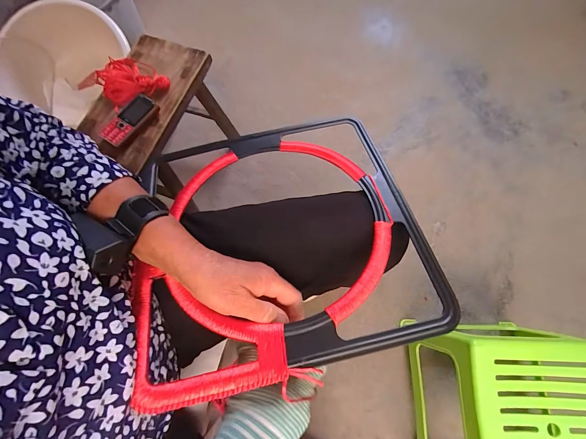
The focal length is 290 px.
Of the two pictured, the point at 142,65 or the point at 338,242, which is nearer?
the point at 338,242

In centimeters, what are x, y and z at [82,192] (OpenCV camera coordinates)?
(-21.5, -2.7, 29.6)

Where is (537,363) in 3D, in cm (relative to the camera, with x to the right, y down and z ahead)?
(43.3, 25.5, 51.6)

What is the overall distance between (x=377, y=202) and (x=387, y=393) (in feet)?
2.02

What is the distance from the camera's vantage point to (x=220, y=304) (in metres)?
0.28

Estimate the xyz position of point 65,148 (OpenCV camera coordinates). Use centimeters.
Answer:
(-23.8, -7.5, 30.5)

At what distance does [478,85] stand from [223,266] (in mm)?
1229

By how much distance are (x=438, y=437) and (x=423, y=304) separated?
12.19 inches

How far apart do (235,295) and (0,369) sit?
0.525 feet

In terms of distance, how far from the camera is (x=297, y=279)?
360mm

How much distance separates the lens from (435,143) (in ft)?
3.28

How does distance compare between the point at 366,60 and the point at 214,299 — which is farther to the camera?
the point at 366,60

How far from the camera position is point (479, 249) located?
0.86 meters

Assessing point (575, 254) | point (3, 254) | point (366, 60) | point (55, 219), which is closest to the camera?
point (3, 254)

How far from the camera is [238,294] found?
277mm

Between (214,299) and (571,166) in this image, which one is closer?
(214,299)

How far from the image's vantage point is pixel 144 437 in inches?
10.97

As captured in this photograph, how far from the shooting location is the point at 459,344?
547mm

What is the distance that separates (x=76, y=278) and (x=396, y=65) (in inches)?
54.09

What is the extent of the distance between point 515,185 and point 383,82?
0.70 metres

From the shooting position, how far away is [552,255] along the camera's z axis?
0.86 metres

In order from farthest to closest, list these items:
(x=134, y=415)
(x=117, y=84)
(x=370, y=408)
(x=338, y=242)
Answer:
(x=370, y=408) > (x=117, y=84) > (x=338, y=242) > (x=134, y=415)

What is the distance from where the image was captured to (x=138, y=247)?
0.29 m
